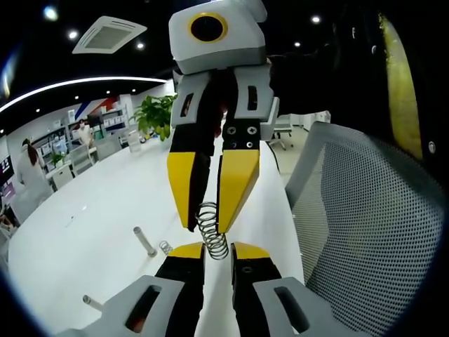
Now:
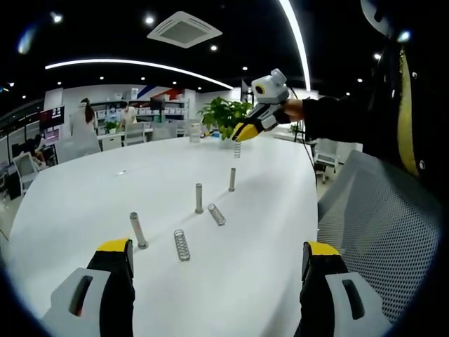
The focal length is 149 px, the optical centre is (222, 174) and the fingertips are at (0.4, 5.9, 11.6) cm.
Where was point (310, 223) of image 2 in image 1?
[281, 216]
